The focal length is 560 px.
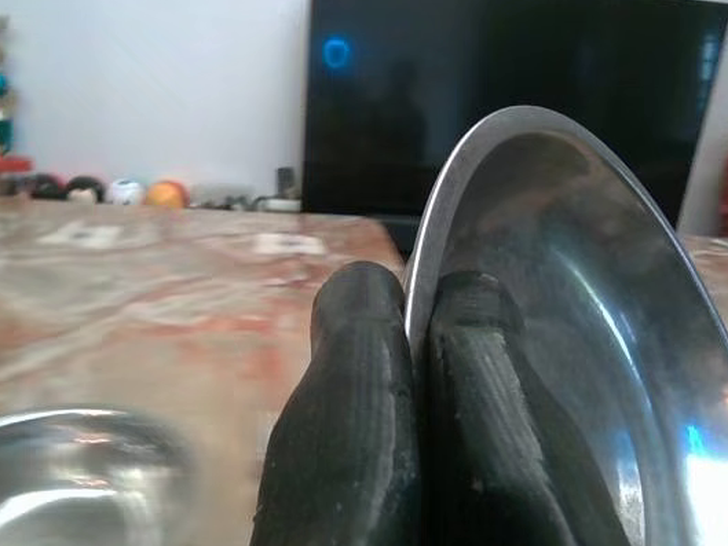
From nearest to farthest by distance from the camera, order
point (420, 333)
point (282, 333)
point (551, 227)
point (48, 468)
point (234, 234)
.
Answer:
point (420, 333), point (551, 227), point (48, 468), point (282, 333), point (234, 234)

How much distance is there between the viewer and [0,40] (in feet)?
4.260

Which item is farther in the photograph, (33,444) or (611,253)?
(33,444)

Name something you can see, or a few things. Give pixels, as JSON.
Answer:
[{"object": "dark television", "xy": [504, 58]}]

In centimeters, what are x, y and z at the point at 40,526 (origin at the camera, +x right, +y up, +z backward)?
(-15.7, -12.3, -27.2)

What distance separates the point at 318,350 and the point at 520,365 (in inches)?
1.07

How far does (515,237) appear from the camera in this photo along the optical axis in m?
0.173

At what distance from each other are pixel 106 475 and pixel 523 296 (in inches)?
9.37

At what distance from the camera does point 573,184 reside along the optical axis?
181mm

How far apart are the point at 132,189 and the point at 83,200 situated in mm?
113

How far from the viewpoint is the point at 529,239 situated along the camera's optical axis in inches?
7.00

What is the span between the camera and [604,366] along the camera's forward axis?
19.3 centimetres

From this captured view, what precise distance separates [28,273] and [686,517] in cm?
64.5

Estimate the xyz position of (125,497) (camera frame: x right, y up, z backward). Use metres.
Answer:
(-0.119, -0.112, -0.280)

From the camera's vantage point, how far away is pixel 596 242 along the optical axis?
0.196 metres

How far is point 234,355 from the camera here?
480 mm

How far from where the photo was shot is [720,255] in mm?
960

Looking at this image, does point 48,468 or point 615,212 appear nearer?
point 615,212
